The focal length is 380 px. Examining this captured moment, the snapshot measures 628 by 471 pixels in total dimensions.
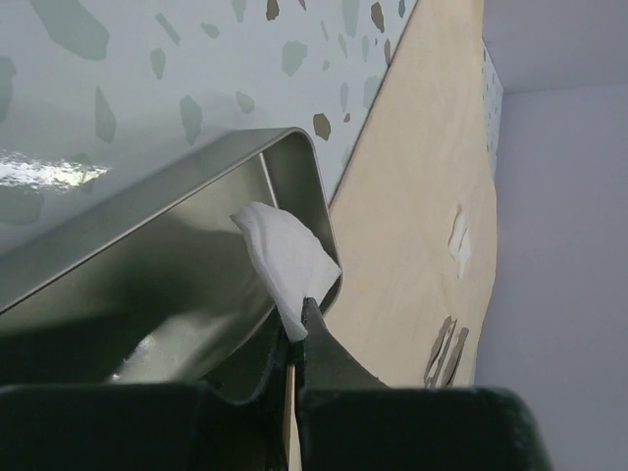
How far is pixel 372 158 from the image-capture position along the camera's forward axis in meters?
0.265

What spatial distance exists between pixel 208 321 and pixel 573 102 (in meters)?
0.841

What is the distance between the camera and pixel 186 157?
0.451 ft

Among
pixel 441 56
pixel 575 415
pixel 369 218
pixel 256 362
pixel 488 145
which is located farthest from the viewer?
pixel 575 415

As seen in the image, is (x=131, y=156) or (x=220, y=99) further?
(x=220, y=99)

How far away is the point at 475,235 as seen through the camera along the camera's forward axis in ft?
2.025

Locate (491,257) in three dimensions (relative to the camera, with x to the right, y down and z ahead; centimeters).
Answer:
(33.8, 3.7, 75.3)

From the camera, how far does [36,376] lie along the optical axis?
10.3 cm

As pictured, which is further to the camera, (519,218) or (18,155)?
(519,218)

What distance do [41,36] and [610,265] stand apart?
875 mm

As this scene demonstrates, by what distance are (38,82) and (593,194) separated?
860 millimetres

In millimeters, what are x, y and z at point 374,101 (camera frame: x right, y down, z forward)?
(38, -96, 266)

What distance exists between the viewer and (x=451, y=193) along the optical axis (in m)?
0.461

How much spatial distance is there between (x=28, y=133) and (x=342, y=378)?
0.325 feet

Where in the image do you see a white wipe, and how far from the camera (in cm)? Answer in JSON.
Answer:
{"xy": [285, 255], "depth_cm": 12.4}

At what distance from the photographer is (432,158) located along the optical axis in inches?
14.96

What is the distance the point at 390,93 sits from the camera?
0.919 feet

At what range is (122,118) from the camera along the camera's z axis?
0.387ft
